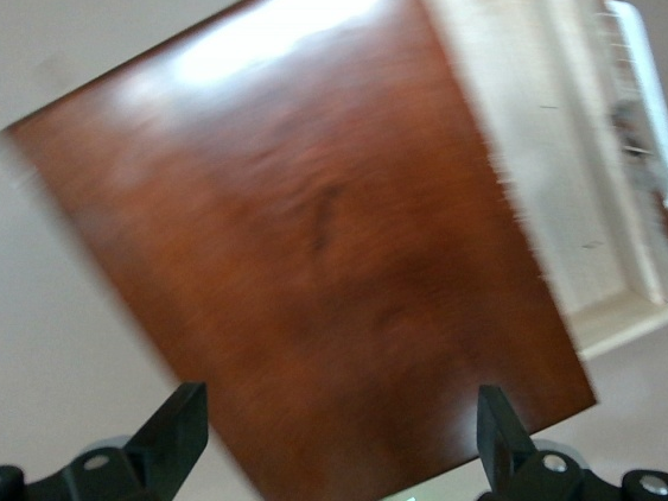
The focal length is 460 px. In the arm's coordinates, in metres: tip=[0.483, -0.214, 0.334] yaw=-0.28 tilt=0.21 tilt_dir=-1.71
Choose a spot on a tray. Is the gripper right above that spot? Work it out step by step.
Tray: at (547, 170)
Where the gripper would land: (349, 260)
Offset right in the image ≈ 0.161 m
Offset up in the image ≈ 0.036 m
Image right, in the arm's axes = (cos(yaw), sin(yaw)) = (cos(-0.28), sin(-0.28)) = (0.961, -0.276)
Image up, in the arm's axes = (-sin(yaw), cos(yaw)) = (0.276, 0.961)
Move = offset right * image right + offset up * image up = 0.161 * (0.961, -0.276) + 0.036 * (0.276, 0.961) = (0.165, -0.010) m
Target = tip + move = (0.483, -0.214) + (0.165, -0.010) = (0.648, -0.224) m
Distance to move = sqrt(0.165^2 + (-0.010)^2) = 0.165 m
Lined up (within 0.02 m)? 0.165 >= 0.02, so no
